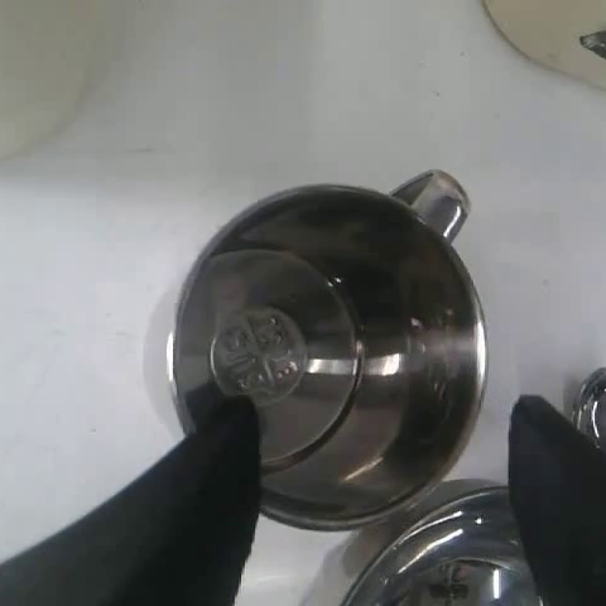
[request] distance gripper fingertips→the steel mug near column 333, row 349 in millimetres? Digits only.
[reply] 110
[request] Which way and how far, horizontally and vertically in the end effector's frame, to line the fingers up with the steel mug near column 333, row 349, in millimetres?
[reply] left: 17; down: 34
